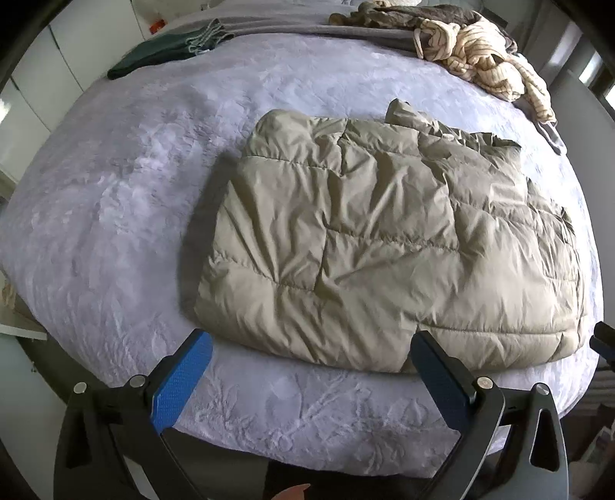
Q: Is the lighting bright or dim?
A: Bright, with some shadows.
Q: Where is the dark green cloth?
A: It is lying on the far left part of the bed.
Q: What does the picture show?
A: A wide-angle view of a beige quilted item spread on a pale lilac bed, with other fabrics at the far end and black gripper fingers with blue pads in front.
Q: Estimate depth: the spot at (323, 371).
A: around 8.1 inches
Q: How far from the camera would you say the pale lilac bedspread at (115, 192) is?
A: around 10.3 inches
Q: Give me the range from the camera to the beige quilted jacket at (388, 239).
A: around 7.9 inches
